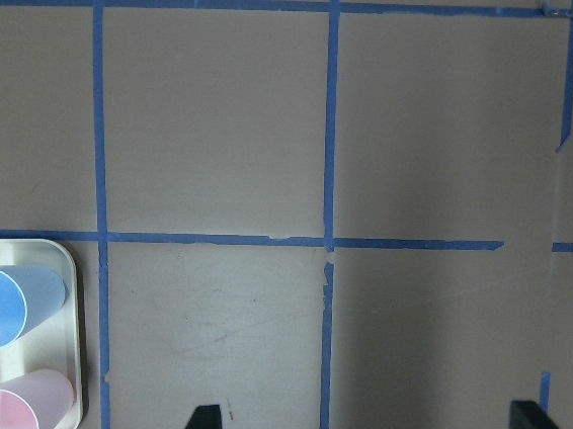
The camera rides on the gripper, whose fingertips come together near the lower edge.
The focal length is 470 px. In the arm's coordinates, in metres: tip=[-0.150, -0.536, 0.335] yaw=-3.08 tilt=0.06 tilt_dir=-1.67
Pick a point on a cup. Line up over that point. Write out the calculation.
Cup: pixel (36, 399)
Going straight down, the gripper lands at: (338, 280)
Offset right in the picture ≈ -0.289 m
Offset up in the picture ≈ -0.096 m
Picture right, in the arm's axes = (cos(yaw), sin(yaw)) = (cos(-3.08), sin(-3.08)) = (-0.998, -0.062)
Picture up, in the arm's axes = (-sin(yaw), cos(yaw)) = (0.062, -0.998)
Move = offset right × picture right + offset up × picture up = -0.289 × (-0.998, -0.062) + (-0.096) × (0.062, -0.998) = (0.282, 0.114) m
New position = tip + move = (-0.150, -0.536) + (0.282, 0.114) = (0.132, -0.422) m
Length of the move = √(0.282² + 0.114²) = 0.304 m
Lined up before the move (within 0.02 m)? 0.304 ≥ 0.02, so no
